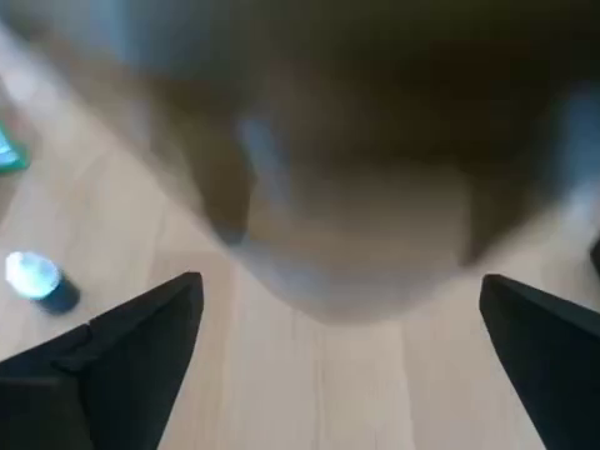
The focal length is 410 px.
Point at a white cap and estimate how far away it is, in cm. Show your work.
Position in the image: (33, 276)
Opposite edges: (21, 294), (39, 257)
Size in the image = √((39 − 21)² + (294 − 257)²) = 41 px
Actual size ≈ 1.9 cm
Distance from the camera = focal length × actual size / size in the image = 410 × 1.9 / 41 = 19.0 cm
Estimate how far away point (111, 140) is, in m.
0.281
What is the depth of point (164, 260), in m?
0.235
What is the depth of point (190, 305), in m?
0.098
